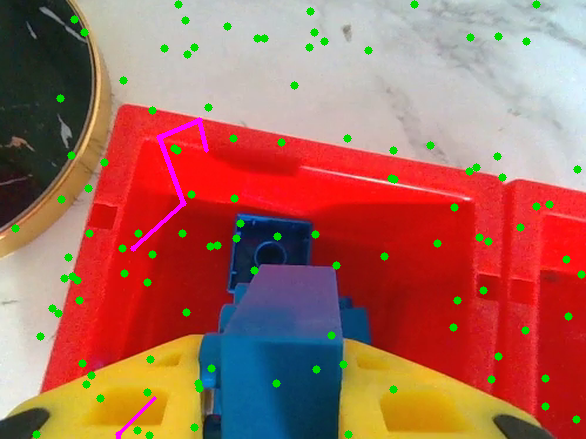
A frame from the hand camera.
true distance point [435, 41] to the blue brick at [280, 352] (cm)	21.8
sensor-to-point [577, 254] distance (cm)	17.8
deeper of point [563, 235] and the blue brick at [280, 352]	point [563, 235]
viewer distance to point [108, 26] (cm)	22.4
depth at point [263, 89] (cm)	22.7
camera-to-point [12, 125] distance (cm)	18.6
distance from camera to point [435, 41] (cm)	24.5
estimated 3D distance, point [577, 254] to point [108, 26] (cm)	23.2
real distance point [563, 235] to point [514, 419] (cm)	11.4
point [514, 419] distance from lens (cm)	6.4
